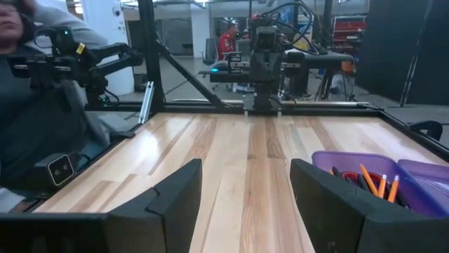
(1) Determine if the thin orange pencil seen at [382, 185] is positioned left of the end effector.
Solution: no
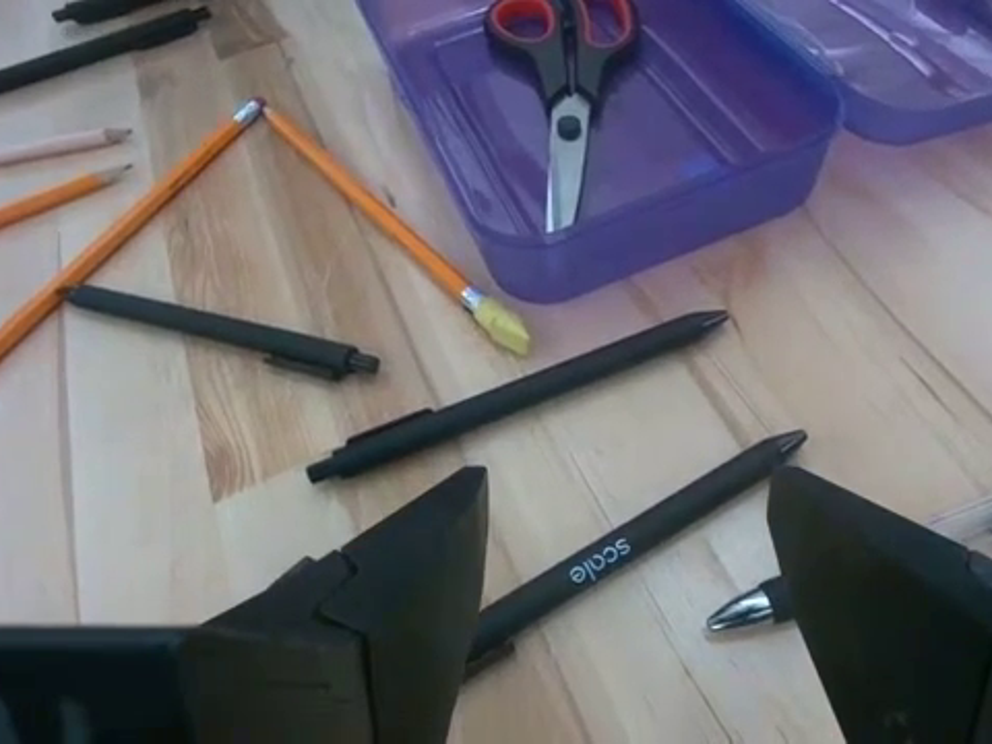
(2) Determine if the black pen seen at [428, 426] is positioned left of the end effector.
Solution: yes
